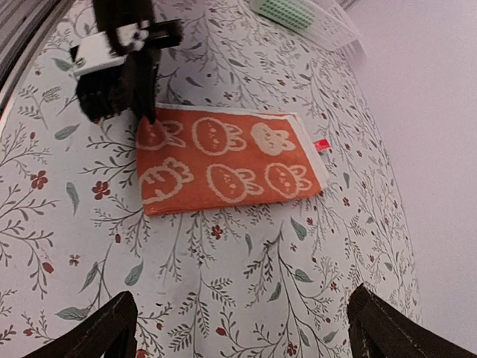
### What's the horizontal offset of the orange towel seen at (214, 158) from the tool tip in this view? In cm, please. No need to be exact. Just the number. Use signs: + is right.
-3

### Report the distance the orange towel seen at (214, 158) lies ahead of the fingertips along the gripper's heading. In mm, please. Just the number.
196

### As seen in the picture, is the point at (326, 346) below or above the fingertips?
below

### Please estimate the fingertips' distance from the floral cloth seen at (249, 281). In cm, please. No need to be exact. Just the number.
17

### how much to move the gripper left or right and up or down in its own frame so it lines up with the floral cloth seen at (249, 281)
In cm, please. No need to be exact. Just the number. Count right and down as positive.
1, 12

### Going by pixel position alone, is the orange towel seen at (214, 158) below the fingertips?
no

